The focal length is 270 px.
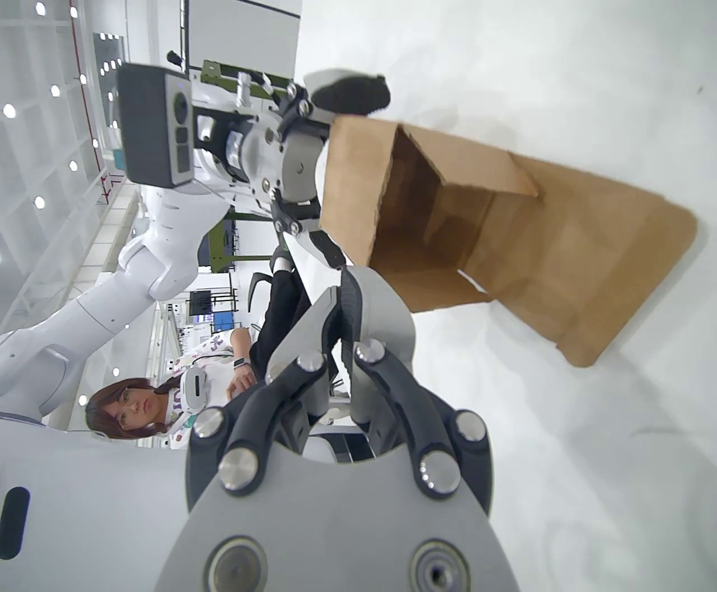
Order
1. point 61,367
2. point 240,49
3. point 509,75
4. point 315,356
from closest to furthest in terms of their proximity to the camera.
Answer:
1. point 315,356
2. point 509,75
3. point 61,367
4. point 240,49

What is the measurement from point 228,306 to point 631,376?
19.074 feet

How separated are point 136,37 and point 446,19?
701.4 cm

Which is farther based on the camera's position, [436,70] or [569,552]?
[436,70]

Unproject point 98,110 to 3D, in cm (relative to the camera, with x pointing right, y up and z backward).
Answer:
(-515.3, 355.1, -504.4)

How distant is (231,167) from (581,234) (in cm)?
27.0

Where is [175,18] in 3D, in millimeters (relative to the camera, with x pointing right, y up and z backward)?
(-2841, 4311, -3948)

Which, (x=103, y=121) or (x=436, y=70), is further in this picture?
(x=103, y=121)

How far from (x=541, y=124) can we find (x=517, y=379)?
5.90 inches

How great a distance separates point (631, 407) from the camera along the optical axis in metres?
0.112

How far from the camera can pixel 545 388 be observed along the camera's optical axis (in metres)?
0.149

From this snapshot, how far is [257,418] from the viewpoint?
6.7 cm

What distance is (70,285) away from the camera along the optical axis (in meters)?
4.916

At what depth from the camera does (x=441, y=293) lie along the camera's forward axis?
0.536 ft

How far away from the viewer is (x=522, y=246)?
15.3cm

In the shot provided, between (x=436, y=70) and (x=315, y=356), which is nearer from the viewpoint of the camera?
(x=315, y=356)

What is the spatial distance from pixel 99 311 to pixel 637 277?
655 mm

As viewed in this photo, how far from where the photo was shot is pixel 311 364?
0.083 meters

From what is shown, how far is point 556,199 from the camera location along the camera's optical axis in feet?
0.436

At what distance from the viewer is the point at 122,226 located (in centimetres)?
557.7

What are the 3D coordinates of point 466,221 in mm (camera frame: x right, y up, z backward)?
(81, 44, -187)

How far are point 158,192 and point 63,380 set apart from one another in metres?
0.388

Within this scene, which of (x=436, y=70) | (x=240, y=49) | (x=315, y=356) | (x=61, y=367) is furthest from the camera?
(x=240, y=49)
